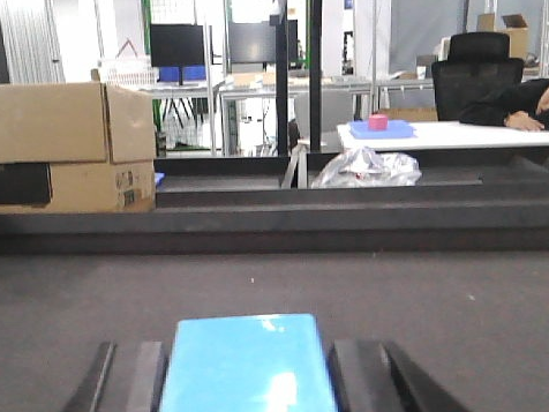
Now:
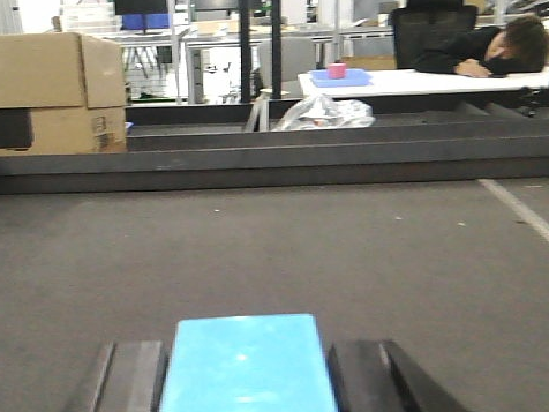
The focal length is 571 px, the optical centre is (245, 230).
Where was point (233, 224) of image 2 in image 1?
[271, 298]
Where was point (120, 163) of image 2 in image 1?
[145, 223]
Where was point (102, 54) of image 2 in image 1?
[130, 106]
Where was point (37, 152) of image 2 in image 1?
[55, 210]
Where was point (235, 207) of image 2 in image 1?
[273, 276]
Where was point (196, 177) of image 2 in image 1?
[229, 239]
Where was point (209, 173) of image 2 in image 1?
[243, 235]
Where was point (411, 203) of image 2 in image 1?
[481, 277]
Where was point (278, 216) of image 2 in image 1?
[323, 289]
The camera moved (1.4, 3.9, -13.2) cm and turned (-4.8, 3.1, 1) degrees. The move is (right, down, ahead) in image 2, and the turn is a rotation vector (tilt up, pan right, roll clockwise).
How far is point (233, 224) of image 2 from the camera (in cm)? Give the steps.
Match in image 1: (271, 298)
Lens distortion: small
Corrected for the turn = (271, 298) rotated by (4.8, -3.1, -1) degrees = (241, 250)
Shift in y = 250 - 224 = 26 px
Pixels from centre = 250 - 230 = 20 px
Depth = (focal length * move down - pixels from centre * move ahead) / shift = (571 * 3.9 - 20 * (-13.2)) / 26 = (2226.9 - (-264)) / 26 = 2490.9 / 26 = 95.8 cm
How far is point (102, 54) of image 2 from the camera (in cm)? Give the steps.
Match in image 1: (130, 106)
Lens distortion: small
Corrected for the turn = (130, 106) rotated by (4.8, -3.1, -1) degrees = (92, 55)
Shift in x = 92 - 102 = -10 px
Pixels from centre = 92 - 245 = -153 px
Depth = (focal length * move right - pixels from centre * move ahead) / shift = (571 * 1.4 - (-153) * (-13.2)) / (-10) = (799.4 - 2019.6) / (-10) = -1220.2 / (-10) = 122.0 cm
